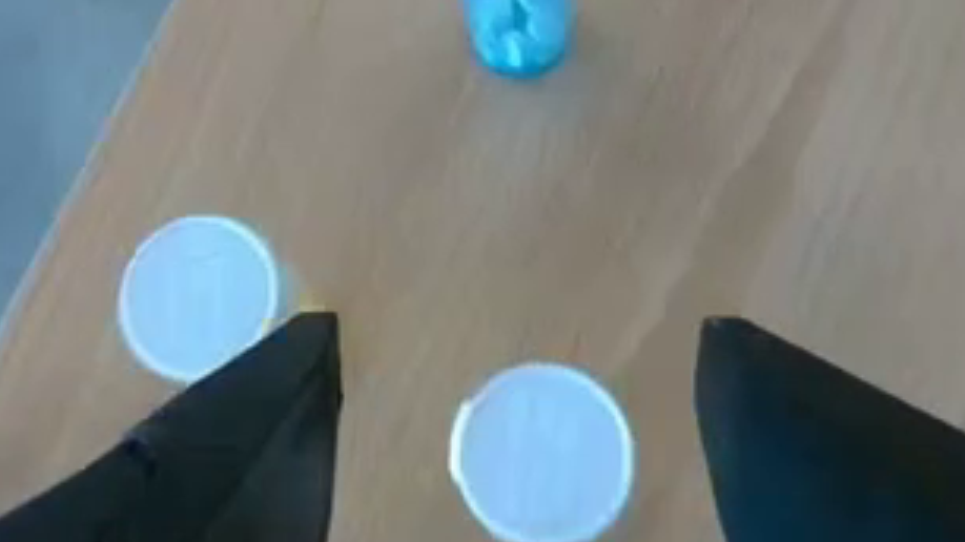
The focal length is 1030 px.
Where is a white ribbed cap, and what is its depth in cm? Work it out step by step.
Location: (203, 285)
Opposite edges: (127, 339), (266, 246)
Span in the image = sqrt((266 - 127)^2 + (339 - 246)^2) = 167 px
True span: about 2.6 cm
Distance = focal length * true span / span in the image = 1030 * 2.6 / 167 = 16.0 cm
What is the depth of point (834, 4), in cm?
22.6
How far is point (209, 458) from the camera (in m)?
0.072
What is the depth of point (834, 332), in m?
0.207
